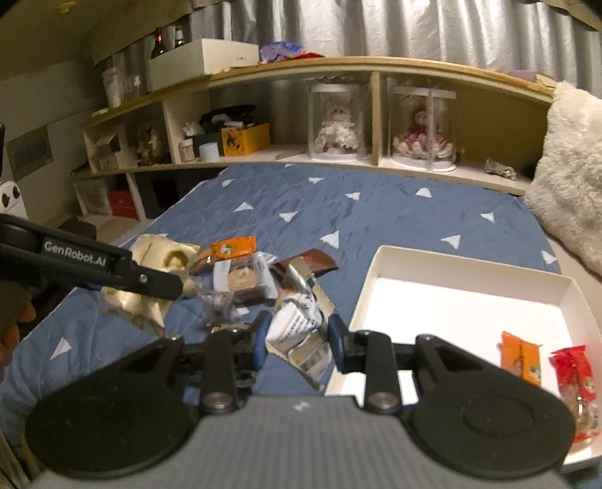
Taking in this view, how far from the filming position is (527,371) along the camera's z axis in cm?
19.3

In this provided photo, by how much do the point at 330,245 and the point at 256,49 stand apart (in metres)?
0.849

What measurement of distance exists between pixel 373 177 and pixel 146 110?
1168mm

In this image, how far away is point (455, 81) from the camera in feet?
1.752

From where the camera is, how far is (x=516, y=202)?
0.500 metres

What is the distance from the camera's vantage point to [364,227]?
0.479m

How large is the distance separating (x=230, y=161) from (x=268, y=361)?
723 mm

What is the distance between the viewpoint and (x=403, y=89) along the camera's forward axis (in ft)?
1.883

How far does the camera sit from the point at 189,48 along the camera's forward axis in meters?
0.603

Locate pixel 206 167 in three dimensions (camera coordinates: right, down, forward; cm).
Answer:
(-31.7, -29.7, 87.2)

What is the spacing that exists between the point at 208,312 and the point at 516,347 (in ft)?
1.163

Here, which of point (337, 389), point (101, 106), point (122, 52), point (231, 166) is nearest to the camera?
point (337, 389)

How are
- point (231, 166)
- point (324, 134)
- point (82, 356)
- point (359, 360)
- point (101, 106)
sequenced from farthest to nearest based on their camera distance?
point (101, 106) → point (231, 166) → point (324, 134) → point (82, 356) → point (359, 360)

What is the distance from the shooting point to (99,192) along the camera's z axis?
1.240m

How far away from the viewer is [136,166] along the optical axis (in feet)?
3.370

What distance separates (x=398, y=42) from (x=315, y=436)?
3.399 ft

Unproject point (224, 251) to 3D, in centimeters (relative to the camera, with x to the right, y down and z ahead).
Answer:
(-11.5, -0.6, 41.0)

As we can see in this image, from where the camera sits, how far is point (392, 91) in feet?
2.022

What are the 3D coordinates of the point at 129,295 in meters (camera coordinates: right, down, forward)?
(-0.127, 0.029, 0.178)

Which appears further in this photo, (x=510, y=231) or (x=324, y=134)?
(x=324, y=134)

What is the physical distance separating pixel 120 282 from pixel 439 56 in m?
1.037

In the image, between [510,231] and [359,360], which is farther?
[510,231]

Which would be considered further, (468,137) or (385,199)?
(468,137)
